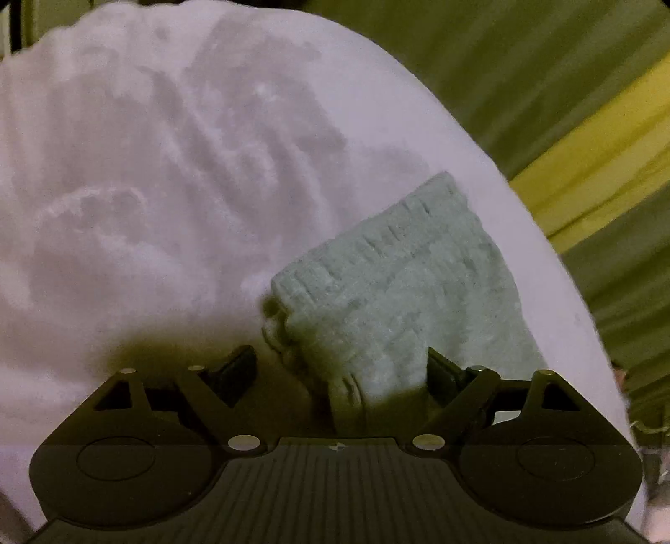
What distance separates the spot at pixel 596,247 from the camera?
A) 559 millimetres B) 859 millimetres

B

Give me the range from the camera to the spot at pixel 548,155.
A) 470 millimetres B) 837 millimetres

B

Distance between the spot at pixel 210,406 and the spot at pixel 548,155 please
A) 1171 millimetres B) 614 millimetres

A

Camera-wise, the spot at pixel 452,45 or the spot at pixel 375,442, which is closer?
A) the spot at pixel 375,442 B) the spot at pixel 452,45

A

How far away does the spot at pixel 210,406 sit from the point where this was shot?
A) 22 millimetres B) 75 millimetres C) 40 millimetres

B

